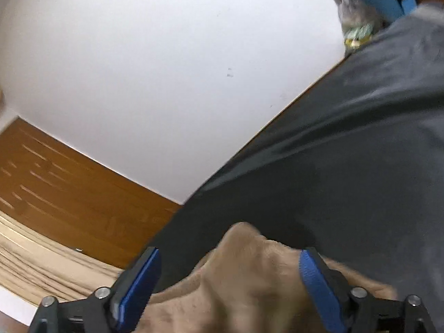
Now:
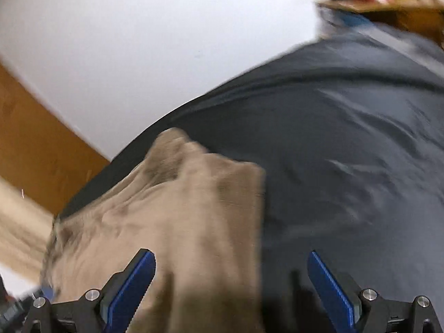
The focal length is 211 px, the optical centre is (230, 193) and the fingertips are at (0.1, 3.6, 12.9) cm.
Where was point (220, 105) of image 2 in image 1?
[283, 159]
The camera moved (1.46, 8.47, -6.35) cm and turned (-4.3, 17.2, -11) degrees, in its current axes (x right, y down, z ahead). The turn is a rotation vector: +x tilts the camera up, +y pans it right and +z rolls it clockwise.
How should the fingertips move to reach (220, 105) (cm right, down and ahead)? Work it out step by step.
Match in image 1: (283, 159)
Lens distortion: too large to triangulate
Depth by eye ≈ 30.4 cm
Right of the camera ≈ -1.6 cm
Down from the camera ≈ -13.5 cm
Offset = (right, down, depth) - fingertips = (-1.6, -13.5, 30.4) - (0.1, 3.6, 12.9) = (-1.7, -17.1, 17.5) cm
Would closing now pinch that exact spot? no
